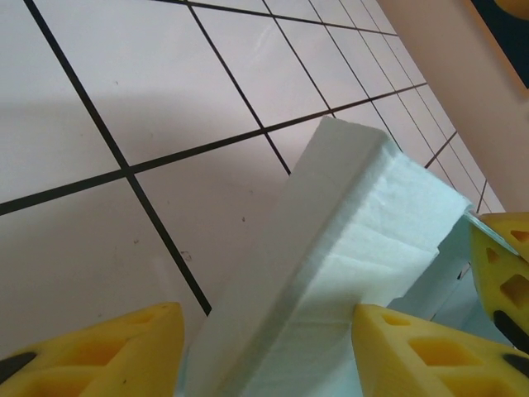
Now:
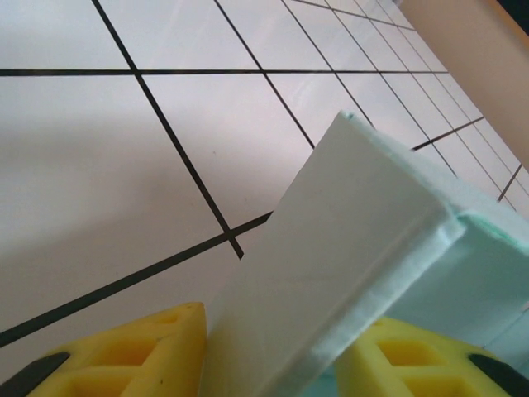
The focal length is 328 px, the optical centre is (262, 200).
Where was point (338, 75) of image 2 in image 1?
[278, 22]
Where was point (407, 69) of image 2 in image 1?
[354, 25]
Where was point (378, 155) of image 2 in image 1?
moved
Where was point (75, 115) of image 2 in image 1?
out of view
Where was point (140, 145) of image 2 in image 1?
[17, 67]
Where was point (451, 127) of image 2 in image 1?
[393, 89]
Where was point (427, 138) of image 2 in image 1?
[367, 96]
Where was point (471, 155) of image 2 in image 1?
[410, 118]
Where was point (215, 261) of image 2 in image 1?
[109, 203]
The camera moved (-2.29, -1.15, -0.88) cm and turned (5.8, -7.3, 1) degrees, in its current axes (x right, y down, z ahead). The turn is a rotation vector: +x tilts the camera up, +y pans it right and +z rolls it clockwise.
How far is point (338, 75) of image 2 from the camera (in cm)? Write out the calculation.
Match in image 1: (278, 22)
Lens distortion: small
Without the rotation = (278, 22) rotated by (-5.8, 7.3, -1) degrees = (316, 60)
Disparity in x = 316 - 338 = -22 px
Pixels from centre = 316 - 262 = 54 px
Depth = (focal length · move right - pixels from centre · move ahead) / disparity = (328 · (-2.29) - 54 · (-0.88)) / (-22) = (-751.12 - (-47.52)) / (-22) = -703.6 / (-22) = 32.0 cm
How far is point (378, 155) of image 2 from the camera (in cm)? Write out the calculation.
Match in image 1: it moved, so can't triangulate
Depth by eye ≈ 5.8 cm
